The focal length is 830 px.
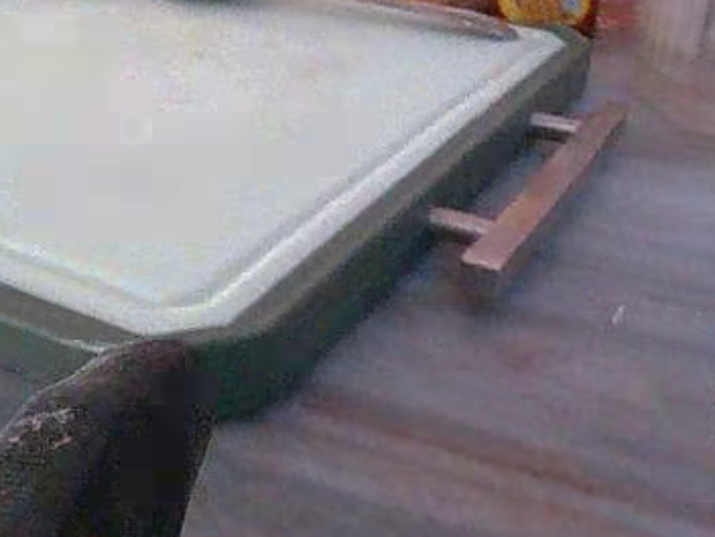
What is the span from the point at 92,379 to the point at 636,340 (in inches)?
6.37

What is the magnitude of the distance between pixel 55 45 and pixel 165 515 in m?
0.308

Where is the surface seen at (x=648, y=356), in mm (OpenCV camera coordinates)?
(75, 23, 204)

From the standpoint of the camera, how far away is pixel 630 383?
195mm

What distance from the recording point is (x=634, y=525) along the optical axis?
15.7 centimetres

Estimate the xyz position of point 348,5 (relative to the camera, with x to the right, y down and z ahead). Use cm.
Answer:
(-0.4, -12.6, 40.8)

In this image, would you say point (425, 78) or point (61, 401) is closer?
point (61, 401)

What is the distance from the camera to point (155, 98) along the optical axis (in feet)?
0.984

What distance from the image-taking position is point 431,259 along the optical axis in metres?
0.243

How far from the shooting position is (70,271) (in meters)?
0.199

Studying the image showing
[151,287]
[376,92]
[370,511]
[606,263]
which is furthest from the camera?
[376,92]

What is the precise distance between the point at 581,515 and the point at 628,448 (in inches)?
0.95

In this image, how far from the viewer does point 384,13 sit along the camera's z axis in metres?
0.400

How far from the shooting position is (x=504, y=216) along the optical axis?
0.237 m

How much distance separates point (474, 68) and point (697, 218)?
0.370 feet

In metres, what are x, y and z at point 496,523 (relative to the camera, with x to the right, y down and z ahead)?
(0.028, 0.051, 0.159)

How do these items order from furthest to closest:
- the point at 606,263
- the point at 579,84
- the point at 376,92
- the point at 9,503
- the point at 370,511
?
the point at 579,84
the point at 376,92
the point at 606,263
the point at 370,511
the point at 9,503

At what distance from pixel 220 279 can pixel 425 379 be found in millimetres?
54

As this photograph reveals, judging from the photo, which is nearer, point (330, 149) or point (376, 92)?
point (330, 149)

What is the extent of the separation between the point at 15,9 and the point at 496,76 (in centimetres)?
22.6

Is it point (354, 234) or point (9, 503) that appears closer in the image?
point (9, 503)

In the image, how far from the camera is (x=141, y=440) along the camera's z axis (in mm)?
79

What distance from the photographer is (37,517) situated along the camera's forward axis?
6.4 cm
